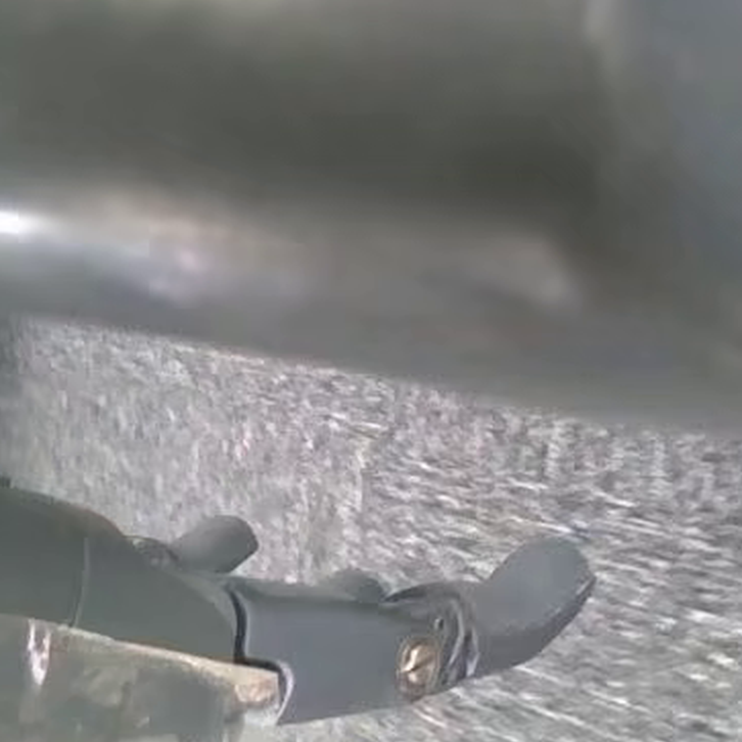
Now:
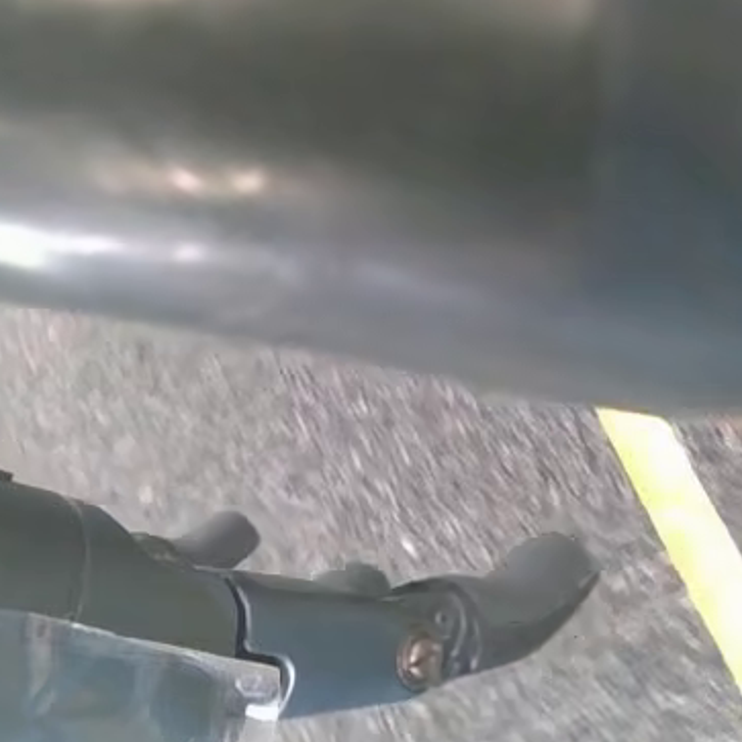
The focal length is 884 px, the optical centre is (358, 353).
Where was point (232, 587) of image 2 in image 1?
[230, 593]
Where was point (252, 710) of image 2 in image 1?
[250, 716]
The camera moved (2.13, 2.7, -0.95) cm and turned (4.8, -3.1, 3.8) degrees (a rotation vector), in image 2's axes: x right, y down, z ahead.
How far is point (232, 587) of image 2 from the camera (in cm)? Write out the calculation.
Same point in image 1: (230, 593)
Lens distortion: small
Without the rotation = (230, 593) rotated by (-4.8, 3.1, -3.8) degrees = (295, 679)
Shift in y = 679 - 587 = 92 px
Pixels from centre = 679 - 353 = 326 px
Depth = (focal length · move down - pixels from centre · move ahead) / shift = (884 · 2.7 - 326 · (-0.95)) / 92 = (2386.8 - (-309.7)) / 92 = 2696.5 / 92 = 29.3 cm
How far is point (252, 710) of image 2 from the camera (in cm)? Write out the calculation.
Same point in image 1: (250, 716)
Lens distortion: small
Without the rotation = (250, 716) rotated by (-4.8, 3.1, -3.8) degrees = (323, 809)
Shift in y = 809 - 710 = 99 px
Pixels from centre = 809 - 353 = 456 px
Depth = (focal length · move down - pixels from centre · move ahead) / shift = (884 · 2.7 - 456 · (-0.95)) / 99 = (2386.8 - (-433.2)) / 99 = 2820 / 99 = 28.5 cm
